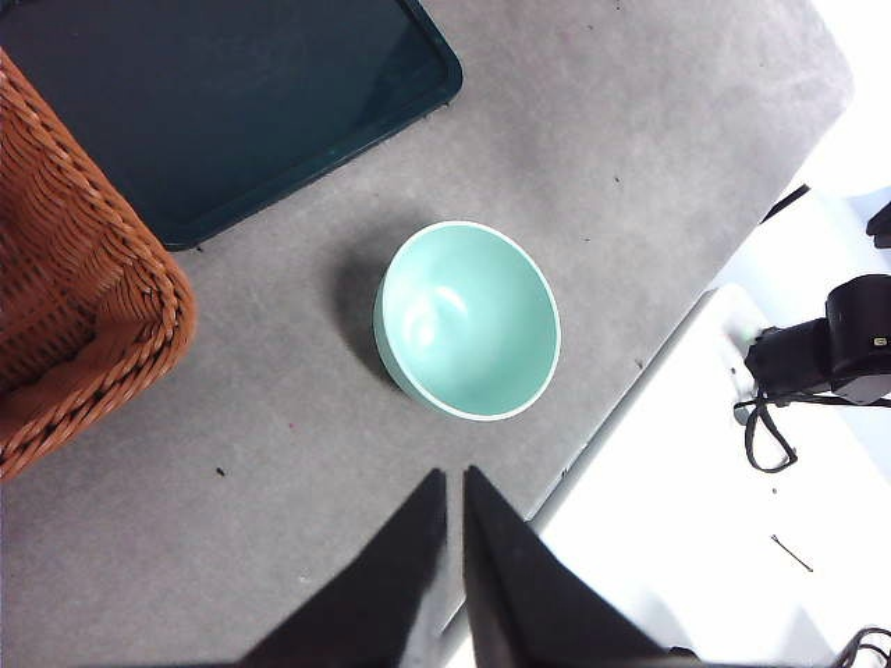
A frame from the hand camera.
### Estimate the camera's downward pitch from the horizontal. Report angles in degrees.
58 degrees

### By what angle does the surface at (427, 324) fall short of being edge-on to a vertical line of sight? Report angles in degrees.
86 degrees

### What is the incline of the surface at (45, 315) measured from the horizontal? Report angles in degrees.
3 degrees

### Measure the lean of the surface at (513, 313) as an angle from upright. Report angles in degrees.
41 degrees

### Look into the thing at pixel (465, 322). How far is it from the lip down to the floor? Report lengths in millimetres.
51 mm

